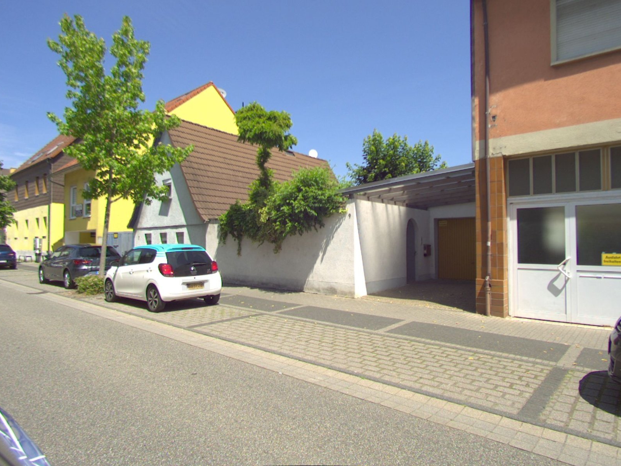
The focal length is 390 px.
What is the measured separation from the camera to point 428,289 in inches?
447

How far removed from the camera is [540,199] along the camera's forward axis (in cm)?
768

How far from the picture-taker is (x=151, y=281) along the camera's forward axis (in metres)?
8.41

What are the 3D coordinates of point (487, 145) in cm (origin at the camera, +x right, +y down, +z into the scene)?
(369, -177, 806)

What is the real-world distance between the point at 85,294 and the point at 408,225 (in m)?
9.97

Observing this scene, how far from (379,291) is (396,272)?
45.1 inches

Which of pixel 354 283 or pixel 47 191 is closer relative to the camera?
pixel 354 283

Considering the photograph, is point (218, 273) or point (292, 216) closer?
point (218, 273)

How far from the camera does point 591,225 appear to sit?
7.14 meters

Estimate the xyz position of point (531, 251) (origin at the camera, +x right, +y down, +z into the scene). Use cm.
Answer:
(445, 36, 778)

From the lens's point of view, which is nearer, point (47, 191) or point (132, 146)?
point (132, 146)

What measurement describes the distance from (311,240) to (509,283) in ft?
17.3

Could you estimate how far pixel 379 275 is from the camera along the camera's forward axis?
11047mm

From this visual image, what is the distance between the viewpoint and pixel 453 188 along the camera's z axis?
1095 cm

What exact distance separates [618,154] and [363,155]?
10.0 m

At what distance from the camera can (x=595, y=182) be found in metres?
7.13

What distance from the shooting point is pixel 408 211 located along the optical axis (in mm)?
12498

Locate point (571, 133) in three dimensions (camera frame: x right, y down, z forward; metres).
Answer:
(4.81, -1.78, 7.10)

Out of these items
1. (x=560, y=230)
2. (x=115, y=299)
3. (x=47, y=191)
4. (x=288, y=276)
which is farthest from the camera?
(x=47, y=191)

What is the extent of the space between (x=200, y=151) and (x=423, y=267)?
34.6 ft

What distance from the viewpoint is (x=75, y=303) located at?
392 inches

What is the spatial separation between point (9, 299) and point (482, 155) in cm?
1228

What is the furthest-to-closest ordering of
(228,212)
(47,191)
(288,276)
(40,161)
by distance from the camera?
(40,161) > (47,191) > (228,212) > (288,276)
